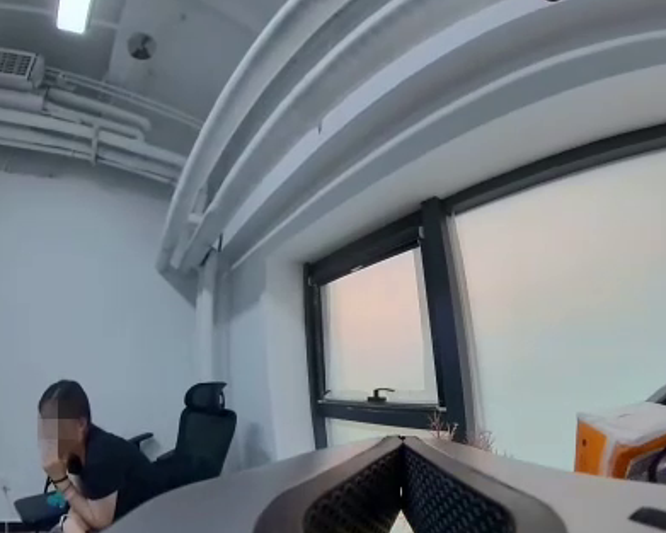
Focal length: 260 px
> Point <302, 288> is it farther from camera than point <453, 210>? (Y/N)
Y.
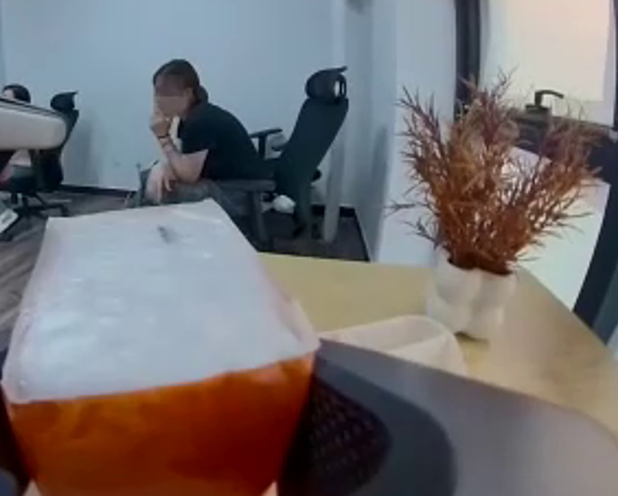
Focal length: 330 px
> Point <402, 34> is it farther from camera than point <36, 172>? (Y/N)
N.
